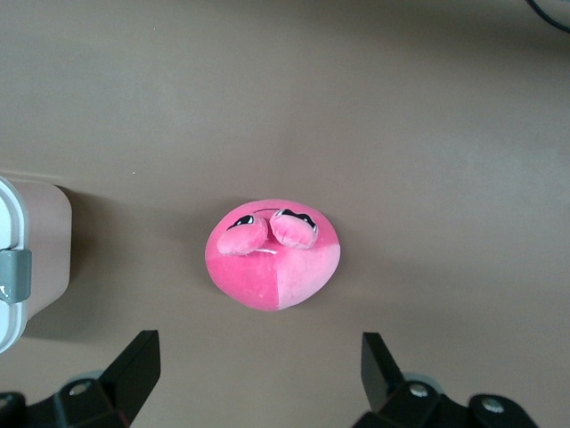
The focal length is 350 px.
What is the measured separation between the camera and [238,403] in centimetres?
59.2

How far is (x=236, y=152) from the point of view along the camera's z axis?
0.54 meters

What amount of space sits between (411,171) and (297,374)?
387 mm

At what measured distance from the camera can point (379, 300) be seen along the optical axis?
1.866ft

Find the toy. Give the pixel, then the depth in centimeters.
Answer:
(273, 254), 41.1 centimeters

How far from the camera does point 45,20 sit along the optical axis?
20.54 inches

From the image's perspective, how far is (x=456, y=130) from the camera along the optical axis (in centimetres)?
53.6

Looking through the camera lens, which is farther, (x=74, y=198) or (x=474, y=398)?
(x=74, y=198)

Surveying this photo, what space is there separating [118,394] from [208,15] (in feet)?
1.80

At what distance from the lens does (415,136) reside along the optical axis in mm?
538

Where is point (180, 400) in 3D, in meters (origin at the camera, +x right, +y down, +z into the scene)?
(-0.185, 0.321, 0.592)

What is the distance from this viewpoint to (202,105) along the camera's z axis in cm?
53.5

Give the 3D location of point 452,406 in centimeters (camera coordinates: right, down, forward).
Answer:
(5.1, 5.8, 10.4)

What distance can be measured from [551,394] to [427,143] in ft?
1.58

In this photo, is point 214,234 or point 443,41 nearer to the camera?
point 214,234

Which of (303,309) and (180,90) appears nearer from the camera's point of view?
(180,90)

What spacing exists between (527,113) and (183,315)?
0.64 m

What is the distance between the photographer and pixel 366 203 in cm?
55.1
